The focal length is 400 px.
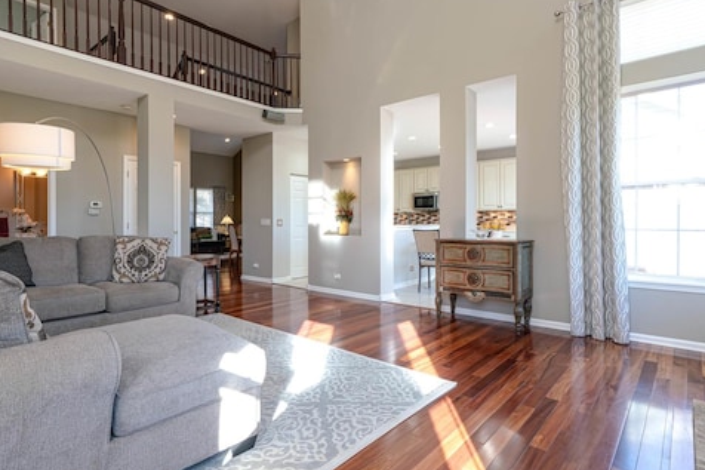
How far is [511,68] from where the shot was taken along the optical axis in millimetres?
4151

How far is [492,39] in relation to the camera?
4.27m

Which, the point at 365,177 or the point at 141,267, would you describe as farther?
the point at 365,177

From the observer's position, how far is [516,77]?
415 cm

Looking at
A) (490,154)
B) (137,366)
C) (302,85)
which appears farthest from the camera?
(490,154)

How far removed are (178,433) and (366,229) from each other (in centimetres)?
411

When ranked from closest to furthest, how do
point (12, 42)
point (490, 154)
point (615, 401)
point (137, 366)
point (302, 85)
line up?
1. point (137, 366)
2. point (615, 401)
3. point (12, 42)
4. point (302, 85)
5. point (490, 154)

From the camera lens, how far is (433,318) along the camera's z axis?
14.7 ft

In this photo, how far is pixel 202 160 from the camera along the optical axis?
11.2 m

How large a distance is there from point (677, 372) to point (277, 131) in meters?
6.11

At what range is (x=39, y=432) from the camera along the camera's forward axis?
1.22 m

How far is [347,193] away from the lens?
5.75 metres

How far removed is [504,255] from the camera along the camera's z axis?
3913 millimetres

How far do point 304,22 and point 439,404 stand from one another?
601cm

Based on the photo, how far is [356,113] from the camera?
554 cm

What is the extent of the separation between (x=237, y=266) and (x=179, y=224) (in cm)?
155

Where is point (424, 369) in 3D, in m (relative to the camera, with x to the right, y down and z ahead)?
(0.52, 0.98, 2.93)

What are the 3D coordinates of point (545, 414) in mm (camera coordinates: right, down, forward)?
(1083, 1004, 2280)

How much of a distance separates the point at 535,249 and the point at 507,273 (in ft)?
1.55

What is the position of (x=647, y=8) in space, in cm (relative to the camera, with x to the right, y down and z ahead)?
(259, -199, 348)

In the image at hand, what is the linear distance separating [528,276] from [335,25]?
444 cm

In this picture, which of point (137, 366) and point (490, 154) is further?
point (490, 154)

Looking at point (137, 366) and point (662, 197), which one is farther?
point (662, 197)
